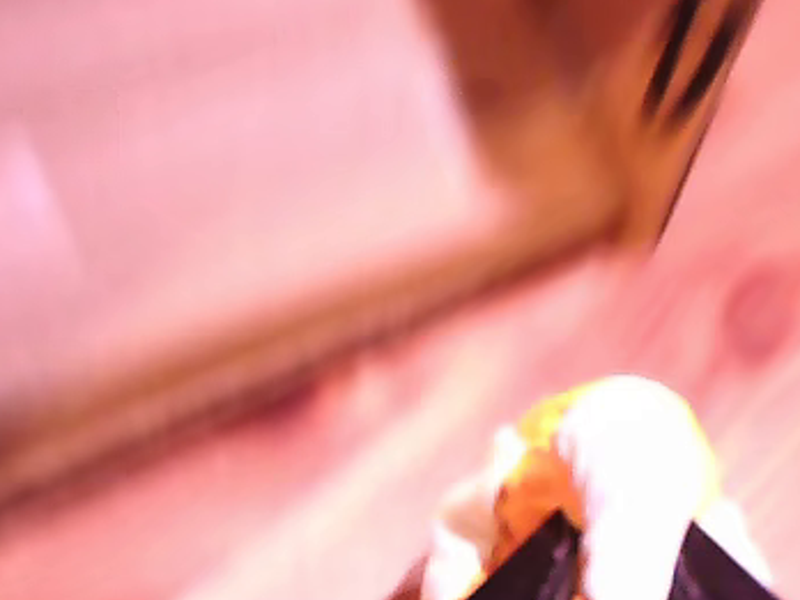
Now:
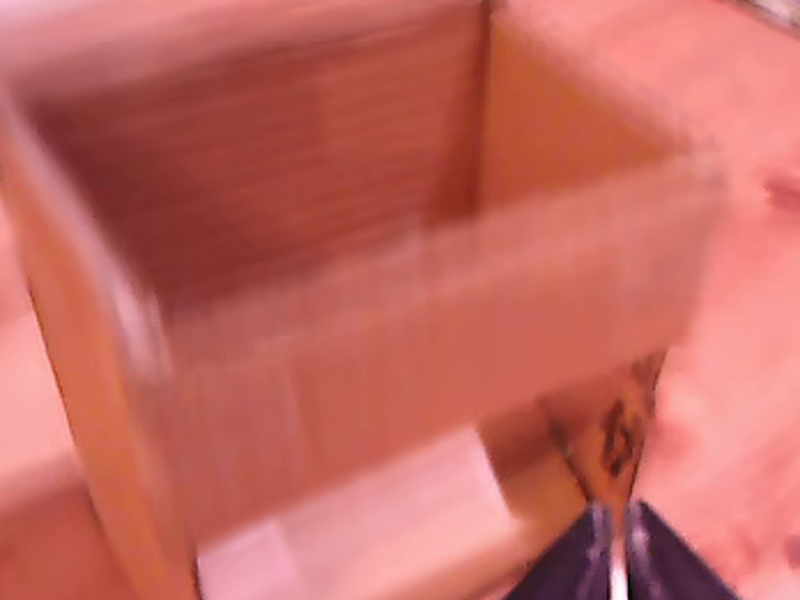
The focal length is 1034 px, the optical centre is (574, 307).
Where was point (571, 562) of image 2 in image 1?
on the gripper
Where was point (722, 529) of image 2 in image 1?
[798, 232]
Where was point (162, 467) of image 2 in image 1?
out of view
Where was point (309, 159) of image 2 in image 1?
out of view
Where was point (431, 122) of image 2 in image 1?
out of view
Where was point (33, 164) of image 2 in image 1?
out of view
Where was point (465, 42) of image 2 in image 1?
out of view
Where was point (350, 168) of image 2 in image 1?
out of view
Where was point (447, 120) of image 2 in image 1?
out of view
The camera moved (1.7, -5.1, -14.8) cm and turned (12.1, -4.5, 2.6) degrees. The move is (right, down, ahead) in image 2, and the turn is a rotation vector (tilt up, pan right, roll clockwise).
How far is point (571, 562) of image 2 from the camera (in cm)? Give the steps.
In image 1: it moves with the camera, so can't triangulate
Depth by eye ~ 11.0 cm
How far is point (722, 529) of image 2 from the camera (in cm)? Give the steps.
In image 1: (798, 232)
Lens distortion: small
With the camera's turn undone = (798, 232) rotated by (-12.1, 4.5, -2.6) degrees = (888, 440)
Shift in x = 888 - 722 = 166 px
Pixels from centre = 888 - 574 = 314 px
Depth = (focal length * move right - pixels from centre * move ahead) / shift = (1034 * 1.7 - 314 * (-14.8)) / 166 = (1757.8 - (-4647.2)) / 166 = 6405 / 166 = 38.6 cm
